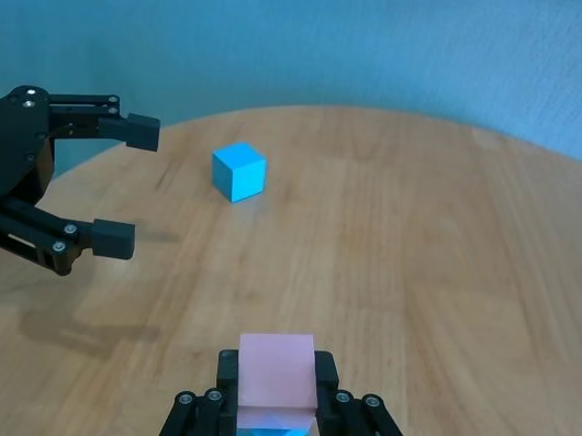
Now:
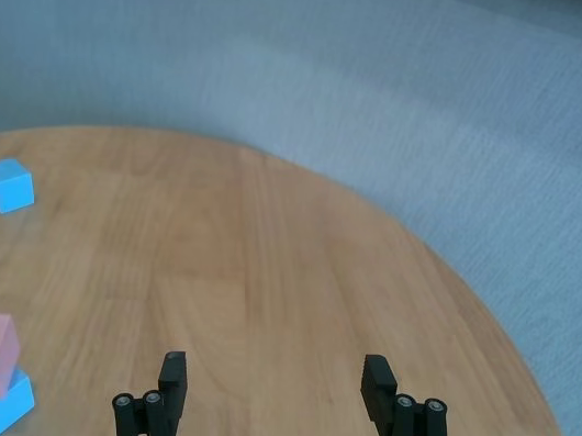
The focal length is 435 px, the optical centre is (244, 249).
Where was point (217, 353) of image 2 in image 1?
[507, 391]
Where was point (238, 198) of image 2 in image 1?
[484, 190]
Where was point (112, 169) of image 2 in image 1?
[334, 154]
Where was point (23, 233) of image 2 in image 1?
[258, 225]
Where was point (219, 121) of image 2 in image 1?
[443, 97]
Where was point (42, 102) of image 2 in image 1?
[234, 83]
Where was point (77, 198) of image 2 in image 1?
[304, 186]
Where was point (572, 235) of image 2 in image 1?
out of view
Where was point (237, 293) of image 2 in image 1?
[513, 313]
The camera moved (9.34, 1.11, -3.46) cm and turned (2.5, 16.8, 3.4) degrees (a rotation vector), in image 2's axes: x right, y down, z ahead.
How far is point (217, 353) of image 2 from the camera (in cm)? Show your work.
In image 1: (507, 391)
Lens distortion: small
Without the rotation = (507, 391) rotated by (-2.5, -16.8, -3.4) degrees = (365, 383)
Parallax in x = 365 − 217 = 148 px
Pixels from centre = 365 − 244 = 121 px
Depth = (focal length × move right − pixels from centre × move ahead) / parallax = (435 × 9.34 − 121 × (-3.46)) / 148 = (4062.9 − (-418.66)) / 148 = 4481.56 / 148 = 30.3 cm
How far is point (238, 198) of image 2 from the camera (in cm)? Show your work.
In image 1: (484, 190)
Lens distortion: small
Without the rotation = (484, 190) rotated by (-2.5, -16.8, -3.4) degrees = (334, 205)
Parallax in x = 334 − 238 = 96 px
Pixels from centre = 334 − 244 = 90 px
Depth = (focal length × move right − pixels from centre × move ahead) / parallax = (435 × 9.34 − 90 × (-3.46)) / 96 = (4062.9 − (-311.4)) / 96 = 4374.3 / 96 = 45.6 cm
